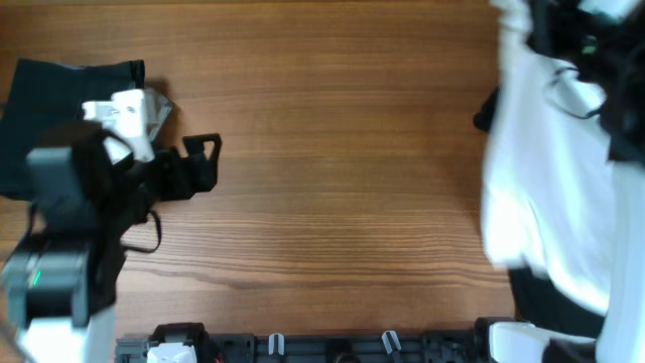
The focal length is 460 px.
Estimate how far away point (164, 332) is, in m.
0.694
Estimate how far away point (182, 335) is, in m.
0.684
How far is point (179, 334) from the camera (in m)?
0.687
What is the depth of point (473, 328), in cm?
71.7
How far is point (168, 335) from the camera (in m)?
0.686
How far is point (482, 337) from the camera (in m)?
0.703
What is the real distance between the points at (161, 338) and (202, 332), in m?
0.062
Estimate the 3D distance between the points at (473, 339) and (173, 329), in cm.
46.1
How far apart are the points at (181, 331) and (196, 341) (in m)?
0.030
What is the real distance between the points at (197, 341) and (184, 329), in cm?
2.8
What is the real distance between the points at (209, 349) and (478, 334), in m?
0.419
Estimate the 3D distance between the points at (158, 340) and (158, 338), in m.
0.005
